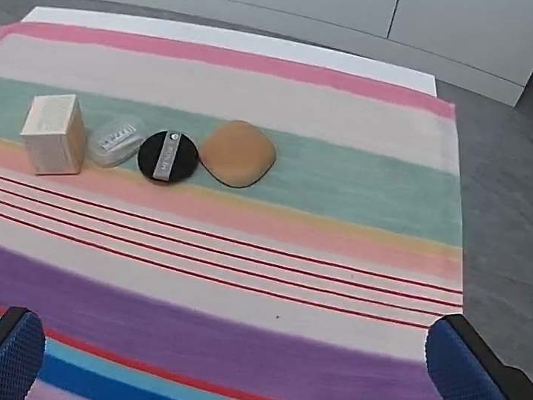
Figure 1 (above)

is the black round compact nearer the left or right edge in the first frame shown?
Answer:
left
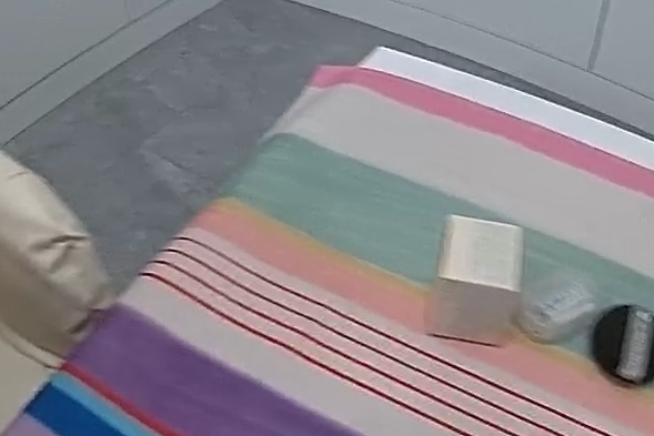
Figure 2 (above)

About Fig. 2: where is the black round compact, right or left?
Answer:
right
